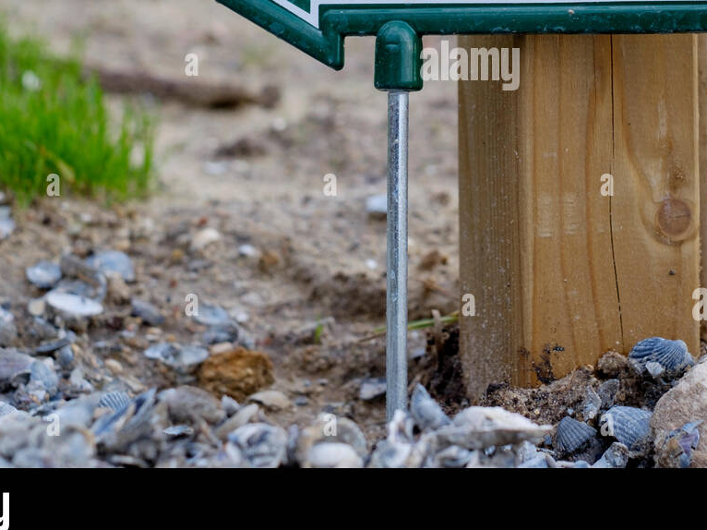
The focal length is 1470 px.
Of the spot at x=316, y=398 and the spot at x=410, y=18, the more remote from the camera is the spot at x=316, y=398.
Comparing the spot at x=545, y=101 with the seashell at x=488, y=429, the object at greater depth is the spot at x=545, y=101.
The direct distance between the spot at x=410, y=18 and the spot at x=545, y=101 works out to seven centimetres.
